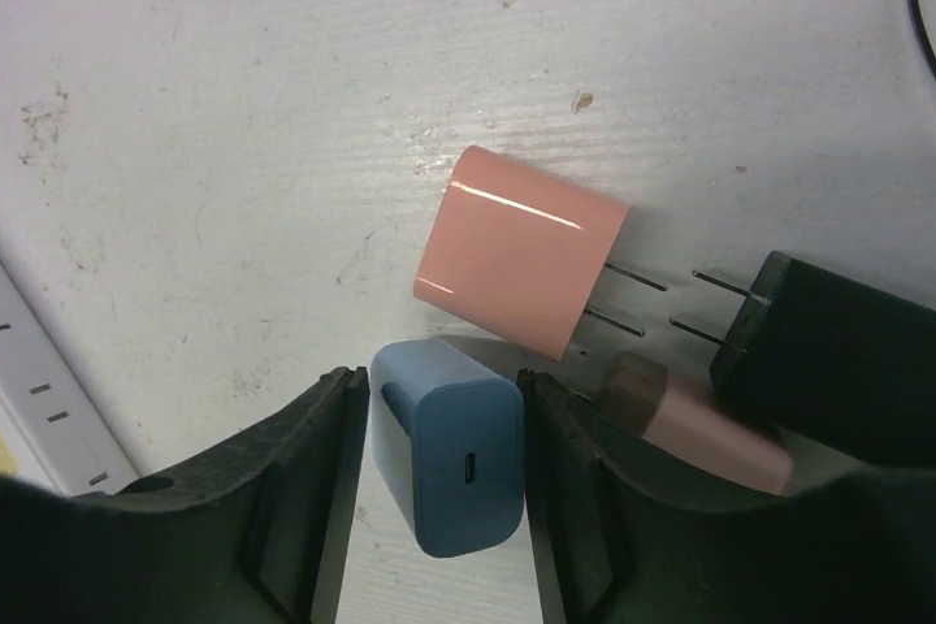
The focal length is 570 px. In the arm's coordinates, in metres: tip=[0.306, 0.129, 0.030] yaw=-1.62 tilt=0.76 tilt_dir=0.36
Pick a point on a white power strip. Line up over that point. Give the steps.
White power strip: pixel (1, 416)
Spot straight below the gripper: (439, 380)
Gap right in the picture ≈ -0.171 m
Gap up in the picture ≈ -0.032 m
Picture right, in the arm's axes = (cos(yaw), sin(yaw)) = (cos(-1.62), sin(-1.62)) = (-0.049, -0.999)
Picture up, in the arm's axes = (-sin(yaw), cos(yaw)) = (0.999, -0.049)
Move = gap right × picture right + gap up × picture up = -0.171 × (-0.049, -0.999) + (-0.032) × (0.999, -0.049) = (-0.024, 0.172) m
Target = tip + move = (0.306, 0.129) + (-0.024, 0.172) = (0.282, 0.301) m
Distance to move = √((-0.024)² + 0.172²) = 0.174 m
Already lined up (within 0.02 m)? 0.174 ≥ 0.02, so no
